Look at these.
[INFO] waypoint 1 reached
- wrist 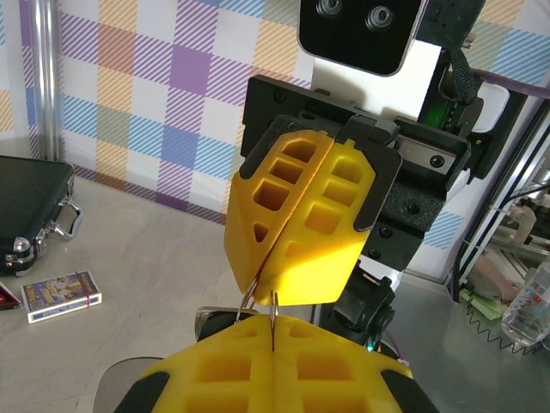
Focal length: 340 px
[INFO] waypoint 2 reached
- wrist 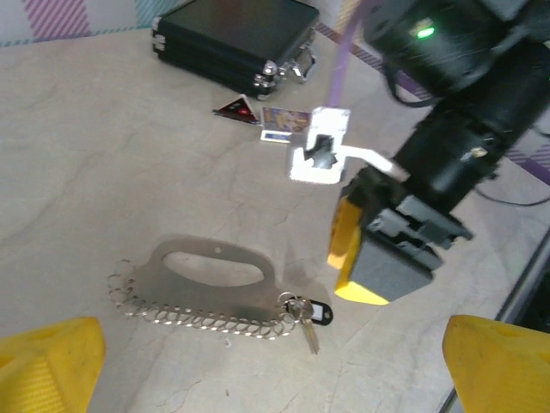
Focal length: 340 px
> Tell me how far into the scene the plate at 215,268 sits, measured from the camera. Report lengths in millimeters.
approximately 339 mm
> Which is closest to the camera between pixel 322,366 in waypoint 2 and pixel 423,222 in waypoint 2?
pixel 423,222 in waypoint 2
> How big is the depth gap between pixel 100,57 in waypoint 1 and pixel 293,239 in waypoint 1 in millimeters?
approximately 656 mm
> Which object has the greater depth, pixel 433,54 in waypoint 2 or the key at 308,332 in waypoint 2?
the key at 308,332 in waypoint 2
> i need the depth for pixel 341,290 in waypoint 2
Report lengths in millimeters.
approximately 243 mm
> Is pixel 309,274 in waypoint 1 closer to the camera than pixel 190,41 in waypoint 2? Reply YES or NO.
YES
